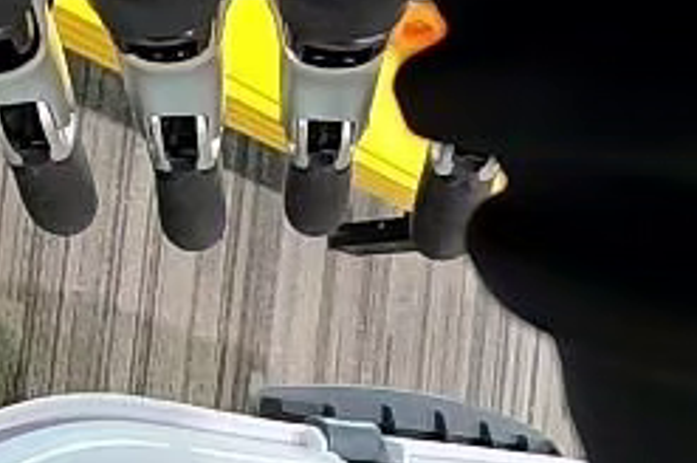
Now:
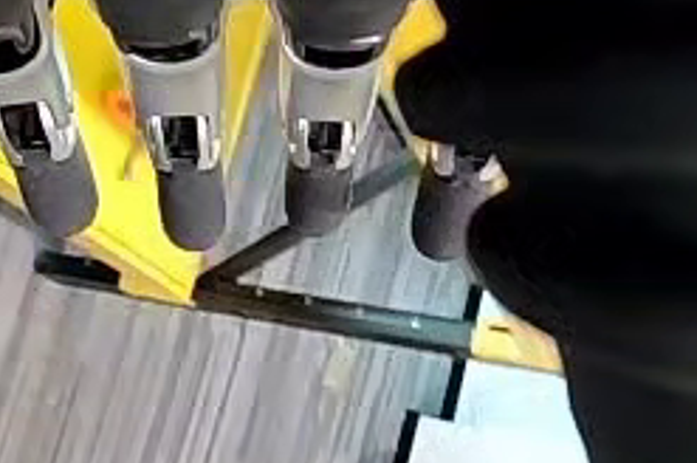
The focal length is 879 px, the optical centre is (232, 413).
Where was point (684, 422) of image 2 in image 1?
on the gripper
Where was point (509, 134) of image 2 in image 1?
on the gripper
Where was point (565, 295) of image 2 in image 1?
on the gripper
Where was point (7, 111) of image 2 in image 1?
on the gripper
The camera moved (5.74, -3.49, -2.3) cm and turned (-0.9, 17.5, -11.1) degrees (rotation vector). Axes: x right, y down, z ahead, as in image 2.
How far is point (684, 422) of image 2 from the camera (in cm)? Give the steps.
Same point in image 1: it moves with the camera, so can't triangulate
Depth ≈ 6.7 cm
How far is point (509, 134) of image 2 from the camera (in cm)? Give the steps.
Same point in image 1: it moves with the camera, so can't triangulate
Depth ≈ 6.5 cm
